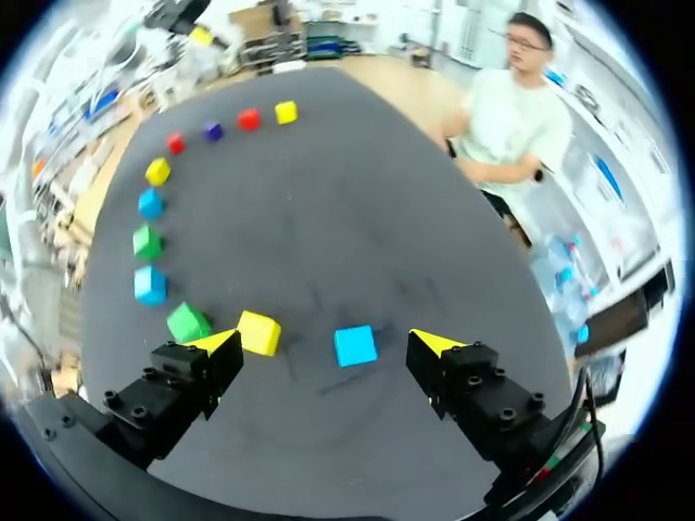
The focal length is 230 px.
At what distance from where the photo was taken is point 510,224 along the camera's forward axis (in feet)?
3.738

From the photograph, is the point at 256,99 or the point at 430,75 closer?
the point at 256,99

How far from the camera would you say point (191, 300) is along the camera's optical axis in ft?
0.703

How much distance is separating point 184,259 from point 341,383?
0.225 m

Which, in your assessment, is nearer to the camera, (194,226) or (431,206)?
(194,226)

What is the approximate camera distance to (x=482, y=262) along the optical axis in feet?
0.807

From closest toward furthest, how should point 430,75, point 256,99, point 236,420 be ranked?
point 236,420 → point 256,99 → point 430,75

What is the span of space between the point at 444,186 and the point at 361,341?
0.852 ft

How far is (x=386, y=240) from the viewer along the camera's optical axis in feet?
0.841

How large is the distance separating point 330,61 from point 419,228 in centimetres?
381.7

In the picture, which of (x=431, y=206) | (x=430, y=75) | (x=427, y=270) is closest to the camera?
(x=427, y=270)

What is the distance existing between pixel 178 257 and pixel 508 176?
806 mm

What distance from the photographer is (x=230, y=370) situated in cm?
8.4

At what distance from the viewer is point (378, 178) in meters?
0.305

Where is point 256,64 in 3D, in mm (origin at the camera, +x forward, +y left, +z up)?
(2456, 1151, 2854)

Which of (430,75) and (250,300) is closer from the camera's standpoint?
(250,300)

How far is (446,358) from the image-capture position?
6.8 cm

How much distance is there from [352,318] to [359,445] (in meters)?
0.128

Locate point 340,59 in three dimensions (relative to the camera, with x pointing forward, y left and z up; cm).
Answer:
(276.6, -12.4, 318.1)

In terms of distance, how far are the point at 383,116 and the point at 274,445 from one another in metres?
0.542

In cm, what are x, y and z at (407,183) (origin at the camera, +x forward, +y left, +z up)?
(30.3, -10.6, 9.7)

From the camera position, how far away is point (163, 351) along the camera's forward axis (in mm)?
60

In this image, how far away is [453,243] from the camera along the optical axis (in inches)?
10.14
